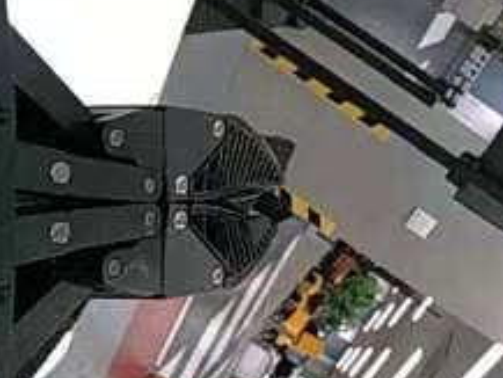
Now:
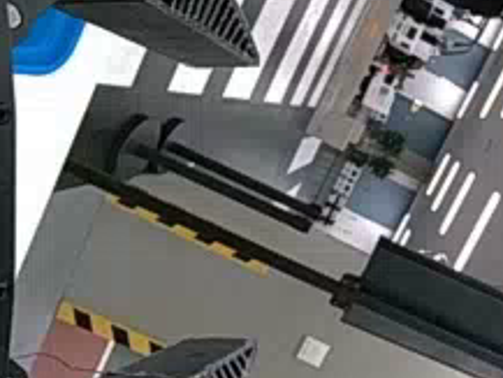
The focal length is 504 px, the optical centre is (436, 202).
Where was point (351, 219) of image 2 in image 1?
[472, 104]
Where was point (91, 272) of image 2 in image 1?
[235, 114]
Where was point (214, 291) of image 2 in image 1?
[338, 149]
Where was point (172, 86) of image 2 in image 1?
out of view
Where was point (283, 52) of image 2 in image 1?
out of view
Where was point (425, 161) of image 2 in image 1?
out of view
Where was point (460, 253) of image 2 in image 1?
out of view
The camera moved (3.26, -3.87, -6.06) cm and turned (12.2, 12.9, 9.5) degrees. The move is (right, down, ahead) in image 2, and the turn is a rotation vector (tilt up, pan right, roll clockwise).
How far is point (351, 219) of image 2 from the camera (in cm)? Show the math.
Match in image 1: (472, 104)
Lens distortion: small
Corrected for the turn = (472, 104) rotated by (-12.2, -12.9, -9.5) degrees = (351, 217)
Disparity in y = 217 − 219 = -2 px, too small to triangulate
Depth by eye ≈ 1193.5 cm
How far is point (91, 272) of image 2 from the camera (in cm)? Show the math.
Match in image 1: (235, 114)
Lens distortion: small
Corrected for the turn = (235, 114) rotated by (-12.2, -12.9, -9.5) degrees = (86, 267)
Disparity in x = 86 − 91 = -5 px, too small to triangulate
Depth by eye ≈ 228.4 cm
